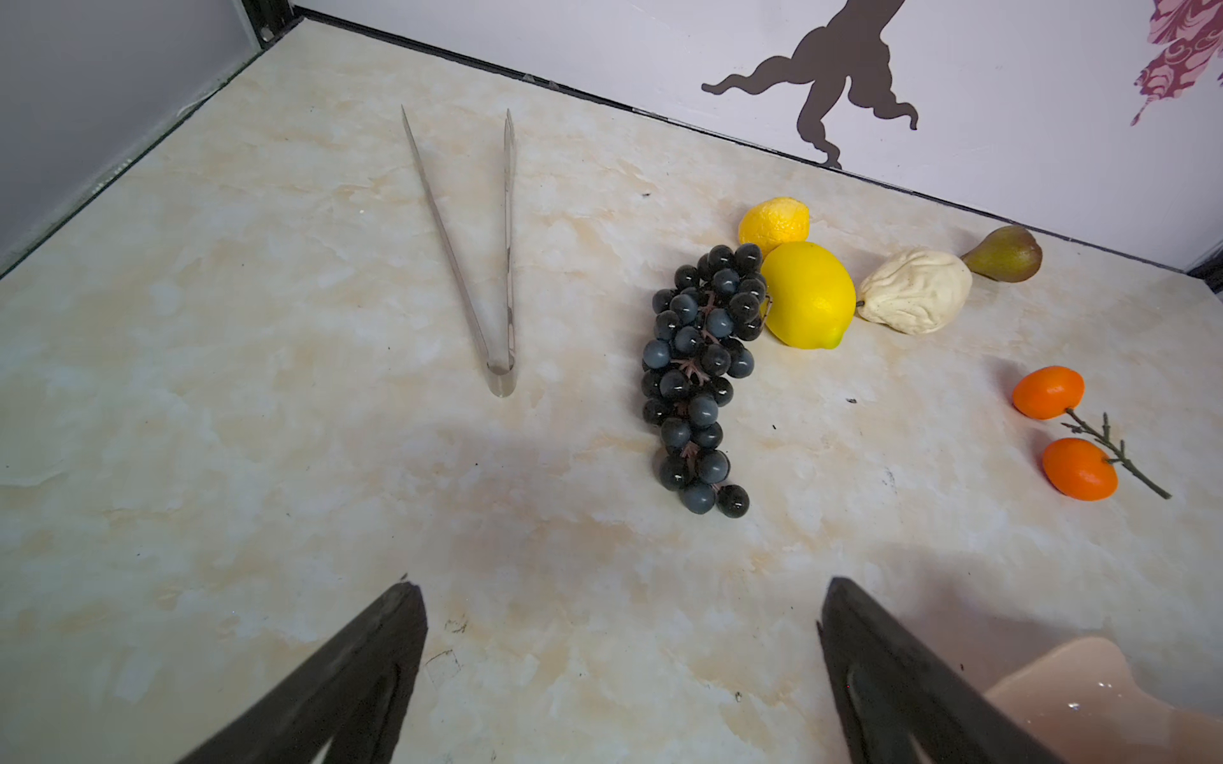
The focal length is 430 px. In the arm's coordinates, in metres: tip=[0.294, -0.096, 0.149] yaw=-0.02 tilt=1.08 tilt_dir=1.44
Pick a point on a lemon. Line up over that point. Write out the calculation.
Lemon: at (811, 295)
Spot straight below the gripper: (558, 647)
Gap right in the picture ≈ 0.155 m
Gap up in the picture ≈ 0.189 m
Picture right, in the arm's axes = (cos(yaw), sin(yaw)) = (cos(-0.02), sin(-0.02)) = (1.000, -0.020)
Picture up, in the arm's axes = (-sin(yaw), cos(yaw)) = (0.020, 1.000)
Move = gap right · picture right + gap up · picture up = 0.155 · (1.000, -0.020) + 0.189 · (0.020, 1.000) = (0.159, 0.186) m
New position = tip + move = (0.294, -0.096) + (0.159, 0.186) = (0.453, 0.090) m
Distance to move = √(0.159² + 0.186²) = 0.245 m
Already lined up (within 0.02 m)? 0.245 ≥ 0.02, so no
